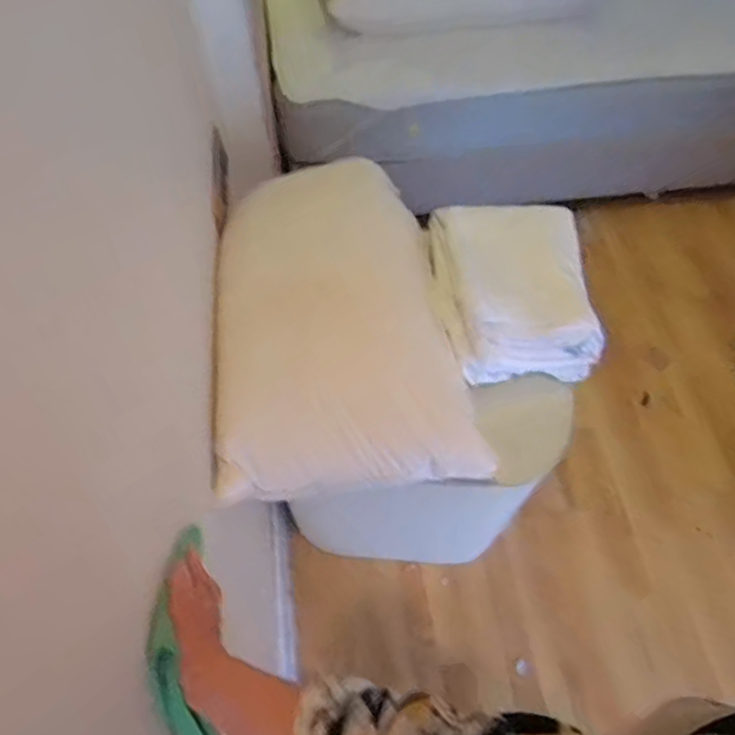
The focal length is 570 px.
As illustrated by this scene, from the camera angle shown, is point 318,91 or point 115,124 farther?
point 318,91

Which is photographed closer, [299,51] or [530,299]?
[530,299]

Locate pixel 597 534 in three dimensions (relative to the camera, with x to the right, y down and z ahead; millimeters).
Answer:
(607, 441, 1512)

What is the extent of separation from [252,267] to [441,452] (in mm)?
399

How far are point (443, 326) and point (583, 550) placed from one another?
0.939 meters

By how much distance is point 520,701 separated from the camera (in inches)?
46.06

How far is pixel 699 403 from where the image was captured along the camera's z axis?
4.719 ft

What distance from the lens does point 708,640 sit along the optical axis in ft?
4.587

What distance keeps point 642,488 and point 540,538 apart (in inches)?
11.51

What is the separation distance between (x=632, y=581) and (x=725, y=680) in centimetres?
28.1

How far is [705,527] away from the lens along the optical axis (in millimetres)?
1398

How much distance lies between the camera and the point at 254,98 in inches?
52.37

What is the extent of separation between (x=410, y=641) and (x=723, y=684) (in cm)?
77.6

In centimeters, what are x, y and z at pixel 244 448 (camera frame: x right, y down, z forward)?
(-17.2, 11.3, 80.0)

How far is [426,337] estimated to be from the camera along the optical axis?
2.920 feet

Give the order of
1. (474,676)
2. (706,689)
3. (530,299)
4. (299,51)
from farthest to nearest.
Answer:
(299,51), (706,689), (474,676), (530,299)

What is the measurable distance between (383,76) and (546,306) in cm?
90.4

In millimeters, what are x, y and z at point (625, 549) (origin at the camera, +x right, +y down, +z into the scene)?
(674, 475, 1492)

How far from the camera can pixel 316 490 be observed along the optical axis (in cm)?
81.7

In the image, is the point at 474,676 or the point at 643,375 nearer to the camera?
the point at 474,676

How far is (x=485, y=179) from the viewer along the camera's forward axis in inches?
68.18

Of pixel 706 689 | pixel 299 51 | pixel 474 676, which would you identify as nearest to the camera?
pixel 474 676

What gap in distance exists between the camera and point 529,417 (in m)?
1.053
